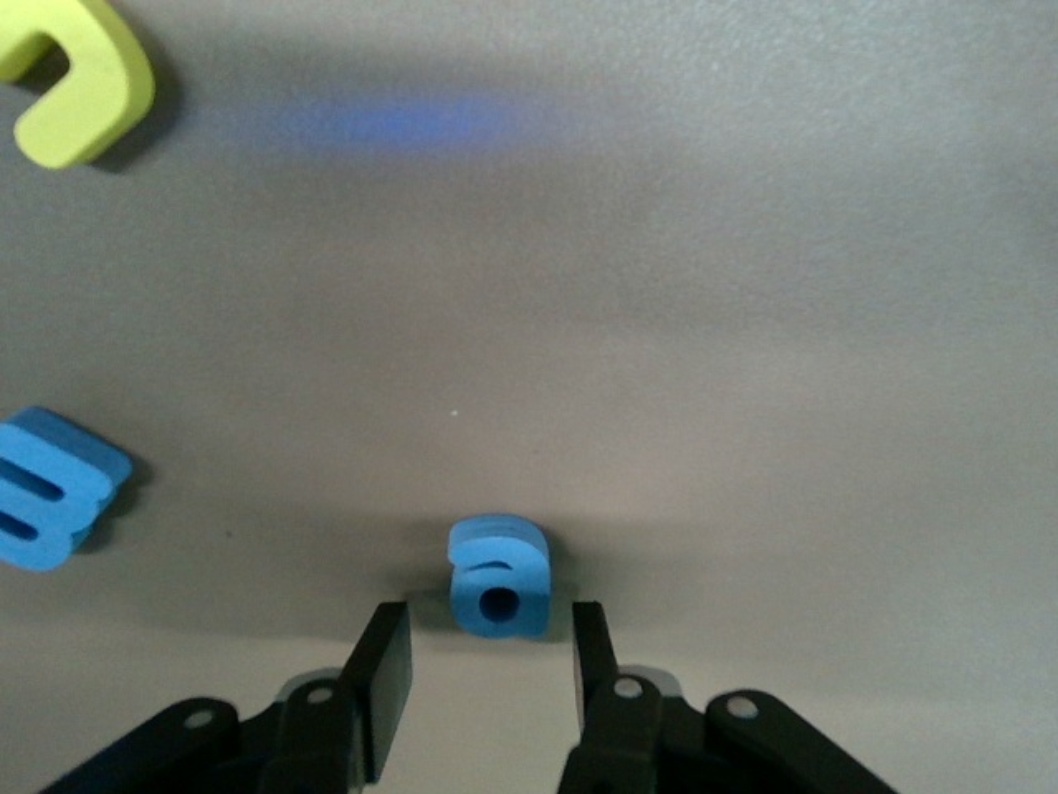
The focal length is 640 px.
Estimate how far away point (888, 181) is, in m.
0.114
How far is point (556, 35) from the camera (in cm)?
10.2
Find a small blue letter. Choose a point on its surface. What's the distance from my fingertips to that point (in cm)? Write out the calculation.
Where the fingertips would meet: at (490, 632), depth: about 16.4 cm
Small blue letter: at (498, 553), depth: about 14.2 cm
Forward = object depth - fingertip depth = 14.2 - 16.4 = -2.2 cm
Right of the fingertips: about 0.3 cm
Down from the fingertips: about -2.6 cm
Straight-line distance = sqrt(forward^2 + right^2 + down^2) = sqrt((-2.2)^2 + 0.3^2 + (-2.6)^2) = 3.4 cm
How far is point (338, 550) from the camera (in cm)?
15.0
